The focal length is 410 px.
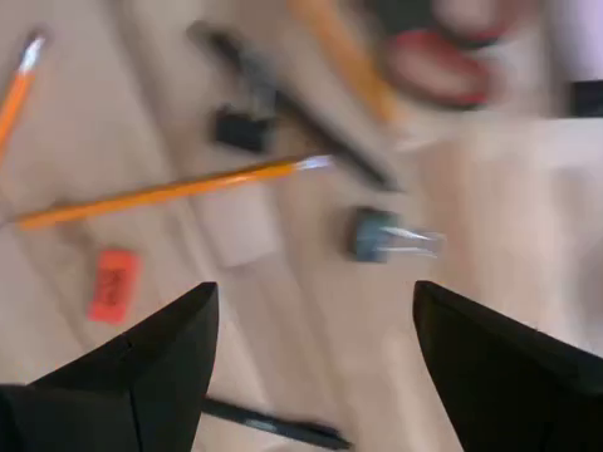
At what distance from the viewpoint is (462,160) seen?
0.803 feet

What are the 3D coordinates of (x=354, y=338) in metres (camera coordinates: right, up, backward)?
(0.035, -0.074, -0.271)

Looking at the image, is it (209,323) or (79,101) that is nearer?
(209,323)

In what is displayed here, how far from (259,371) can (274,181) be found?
0.127 m

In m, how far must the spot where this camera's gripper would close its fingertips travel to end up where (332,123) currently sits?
0.139

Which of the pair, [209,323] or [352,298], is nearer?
[209,323]

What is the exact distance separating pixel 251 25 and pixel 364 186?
10.6 centimetres

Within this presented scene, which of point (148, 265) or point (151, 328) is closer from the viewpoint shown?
point (151, 328)

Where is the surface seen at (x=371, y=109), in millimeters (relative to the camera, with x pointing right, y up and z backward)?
(38, 64, -228)

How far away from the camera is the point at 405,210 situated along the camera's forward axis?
0.249m

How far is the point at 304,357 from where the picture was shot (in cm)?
27.0

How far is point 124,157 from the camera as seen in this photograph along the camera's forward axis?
8.43 inches

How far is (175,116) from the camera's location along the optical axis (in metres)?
0.212

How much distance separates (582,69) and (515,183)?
0.237 feet

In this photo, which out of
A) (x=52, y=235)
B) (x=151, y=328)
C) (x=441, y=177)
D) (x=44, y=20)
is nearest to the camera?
(x=151, y=328)

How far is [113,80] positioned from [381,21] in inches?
5.55

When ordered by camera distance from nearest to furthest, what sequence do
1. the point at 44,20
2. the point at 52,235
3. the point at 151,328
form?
the point at 151,328 → the point at 44,20 → the point at 52,235

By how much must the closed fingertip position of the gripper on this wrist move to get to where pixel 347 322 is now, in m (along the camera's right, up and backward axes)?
(0.024, -0.044, -0.157)

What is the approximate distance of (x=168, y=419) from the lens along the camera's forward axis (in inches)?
2.77

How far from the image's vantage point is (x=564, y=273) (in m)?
0.282

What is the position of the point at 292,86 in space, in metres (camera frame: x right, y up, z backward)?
(-0.005, 0.075, -0.217)

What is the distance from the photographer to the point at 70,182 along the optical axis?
8.41 inches

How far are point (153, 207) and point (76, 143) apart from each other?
5.2 cm

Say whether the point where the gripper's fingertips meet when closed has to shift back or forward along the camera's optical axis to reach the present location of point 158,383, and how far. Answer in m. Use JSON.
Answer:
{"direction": "back", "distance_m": 0.044}

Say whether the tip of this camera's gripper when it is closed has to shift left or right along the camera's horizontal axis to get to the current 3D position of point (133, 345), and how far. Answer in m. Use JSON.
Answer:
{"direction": "left", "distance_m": 0.034}

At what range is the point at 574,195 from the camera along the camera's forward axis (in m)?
0.264
